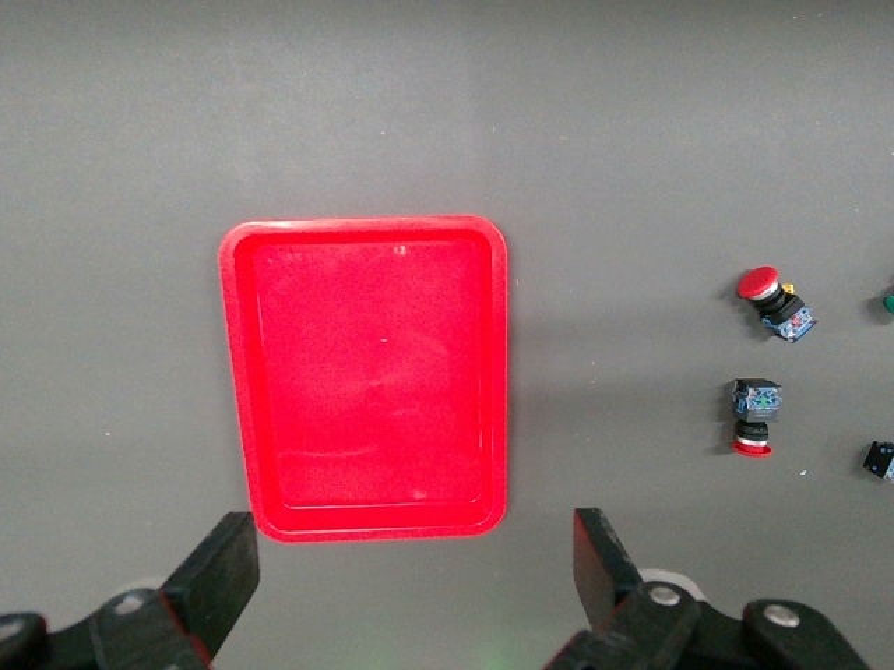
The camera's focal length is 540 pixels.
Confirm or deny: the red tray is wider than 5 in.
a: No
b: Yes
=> b
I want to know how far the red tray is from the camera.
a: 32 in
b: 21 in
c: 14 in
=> b
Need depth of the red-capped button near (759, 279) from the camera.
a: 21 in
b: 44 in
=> a
